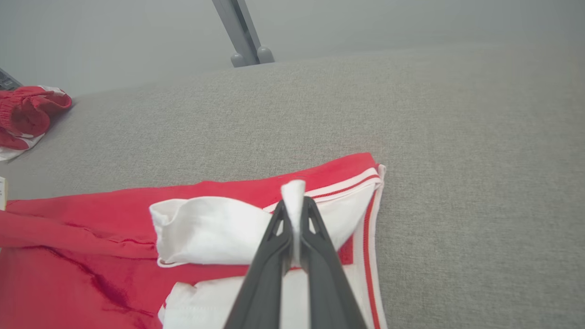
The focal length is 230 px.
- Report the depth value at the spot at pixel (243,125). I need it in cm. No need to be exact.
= 26
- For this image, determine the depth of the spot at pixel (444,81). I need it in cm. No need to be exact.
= 24
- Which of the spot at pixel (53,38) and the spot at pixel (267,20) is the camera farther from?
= spot at pixel (53,38)
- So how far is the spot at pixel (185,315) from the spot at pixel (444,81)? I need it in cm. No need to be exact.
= 30
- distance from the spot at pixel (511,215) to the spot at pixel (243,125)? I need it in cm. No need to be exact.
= 24
